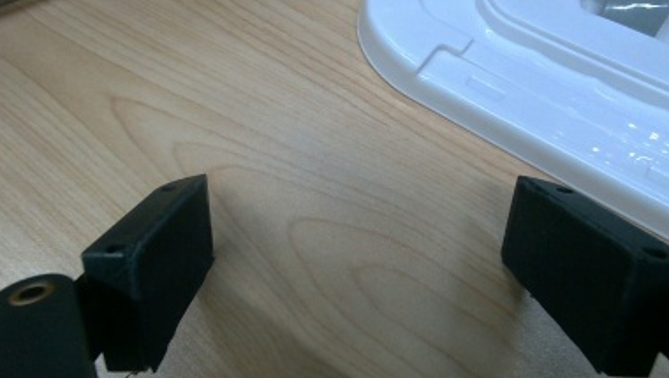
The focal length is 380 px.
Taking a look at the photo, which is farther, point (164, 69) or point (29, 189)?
point (164, 69)

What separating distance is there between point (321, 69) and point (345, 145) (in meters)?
0.03

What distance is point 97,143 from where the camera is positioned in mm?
116

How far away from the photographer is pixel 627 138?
113 mm

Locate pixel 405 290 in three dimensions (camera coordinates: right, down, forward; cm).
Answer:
(1.8, 2.6, 9.9)

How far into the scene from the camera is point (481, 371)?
0.09 metres

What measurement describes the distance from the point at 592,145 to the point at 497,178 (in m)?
0.03

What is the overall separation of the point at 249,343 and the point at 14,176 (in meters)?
0.09

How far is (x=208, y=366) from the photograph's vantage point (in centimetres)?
8.9

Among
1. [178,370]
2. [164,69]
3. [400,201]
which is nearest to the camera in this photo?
[178,370]

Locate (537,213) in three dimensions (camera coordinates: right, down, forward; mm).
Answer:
(42, 5, 80)

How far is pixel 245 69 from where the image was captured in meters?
0.13

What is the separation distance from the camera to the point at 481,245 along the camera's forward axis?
0.10m

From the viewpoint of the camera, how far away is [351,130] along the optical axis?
121 millimetres

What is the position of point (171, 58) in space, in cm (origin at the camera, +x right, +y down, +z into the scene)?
(-5.8, -4.7, 13.3)

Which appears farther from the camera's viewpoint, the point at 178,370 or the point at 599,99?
the point at 599,99

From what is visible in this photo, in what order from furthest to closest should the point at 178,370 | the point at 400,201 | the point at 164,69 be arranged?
the point at 164,69, the point at 400,201, the point at 178,370

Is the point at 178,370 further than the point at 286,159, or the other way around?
the point at 286,159

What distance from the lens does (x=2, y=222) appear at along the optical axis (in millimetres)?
104

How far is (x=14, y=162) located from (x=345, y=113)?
103 millimetres

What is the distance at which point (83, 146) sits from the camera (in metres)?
0.12

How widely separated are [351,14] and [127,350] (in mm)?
132

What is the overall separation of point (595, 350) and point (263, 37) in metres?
0.13
